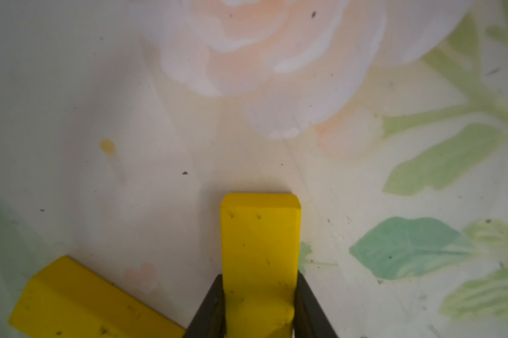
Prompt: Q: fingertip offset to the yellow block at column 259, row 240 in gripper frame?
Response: left 0.0 in, up 1.3 in and back 0.2 in

